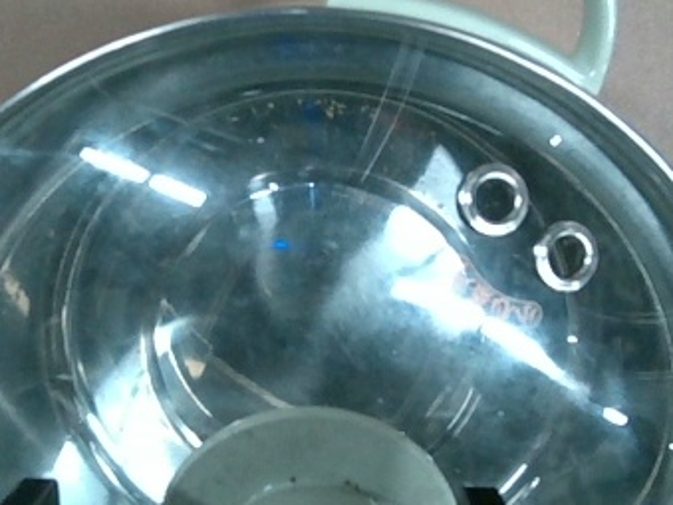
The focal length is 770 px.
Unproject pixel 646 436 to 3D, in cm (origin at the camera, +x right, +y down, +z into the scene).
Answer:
(9.1, 5.4, 22.9)

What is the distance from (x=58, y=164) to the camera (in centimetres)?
18.9

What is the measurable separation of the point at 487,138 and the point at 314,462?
0.317 ft

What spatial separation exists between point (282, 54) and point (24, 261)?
0.303ft

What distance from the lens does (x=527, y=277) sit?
246 millimetres

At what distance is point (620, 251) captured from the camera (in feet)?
0.68

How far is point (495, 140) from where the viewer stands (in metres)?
0.20

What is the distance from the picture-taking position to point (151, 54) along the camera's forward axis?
0.566ft

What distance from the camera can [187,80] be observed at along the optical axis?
181 mm

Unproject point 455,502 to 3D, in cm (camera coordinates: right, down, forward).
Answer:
(2.6, 5.4, 16.8)

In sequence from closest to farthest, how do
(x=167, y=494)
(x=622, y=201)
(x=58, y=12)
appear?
(x=167, y=494), (x=622, y=201), (x=58, y=12)

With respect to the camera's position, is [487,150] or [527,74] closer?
[527,74]

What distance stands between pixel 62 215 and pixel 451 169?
11.2 centimetres

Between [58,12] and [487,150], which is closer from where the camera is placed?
[487,150]

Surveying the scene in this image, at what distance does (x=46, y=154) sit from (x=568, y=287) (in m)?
0.15

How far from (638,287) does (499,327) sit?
0.06 metres

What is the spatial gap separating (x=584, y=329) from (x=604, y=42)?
3.51 inches

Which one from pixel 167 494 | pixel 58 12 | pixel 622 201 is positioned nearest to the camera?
pixel 167 494

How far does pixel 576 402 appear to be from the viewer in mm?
250

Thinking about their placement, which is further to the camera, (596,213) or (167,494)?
(596,213)

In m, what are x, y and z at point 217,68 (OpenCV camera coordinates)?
(-0.028, -0.043, 0.181)

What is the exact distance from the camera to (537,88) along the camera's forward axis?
0.18m

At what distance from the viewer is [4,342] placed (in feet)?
0.71
